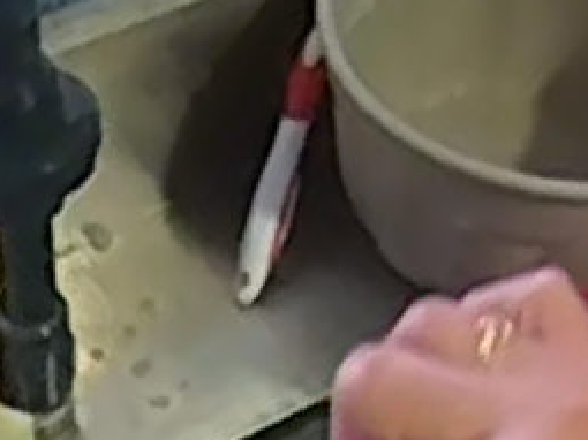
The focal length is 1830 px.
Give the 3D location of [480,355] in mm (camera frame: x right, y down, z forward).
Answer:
(40, 29, 396)

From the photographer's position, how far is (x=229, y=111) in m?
0.735

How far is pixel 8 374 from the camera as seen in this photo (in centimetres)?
64.2

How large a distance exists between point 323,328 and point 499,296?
0.287 metres

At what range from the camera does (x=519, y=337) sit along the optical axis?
1.333 ft

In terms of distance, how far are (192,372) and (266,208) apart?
2.67 inches

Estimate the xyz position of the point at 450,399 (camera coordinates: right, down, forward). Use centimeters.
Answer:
(3.3, 3.7, 38.1)

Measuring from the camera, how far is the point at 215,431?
69.1 cm

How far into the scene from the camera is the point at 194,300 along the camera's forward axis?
71.8 centimetres

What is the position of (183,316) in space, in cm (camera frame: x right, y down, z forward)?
(-4.2, 3.7, 71.0)

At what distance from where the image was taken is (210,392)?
2.288ft

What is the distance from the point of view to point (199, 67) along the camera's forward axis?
0.711 metres

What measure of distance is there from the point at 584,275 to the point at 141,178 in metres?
0.193

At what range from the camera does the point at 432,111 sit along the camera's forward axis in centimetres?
74.8

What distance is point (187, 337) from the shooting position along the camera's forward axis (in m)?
0.705

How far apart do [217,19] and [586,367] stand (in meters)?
0.336

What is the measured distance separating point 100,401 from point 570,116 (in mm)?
231
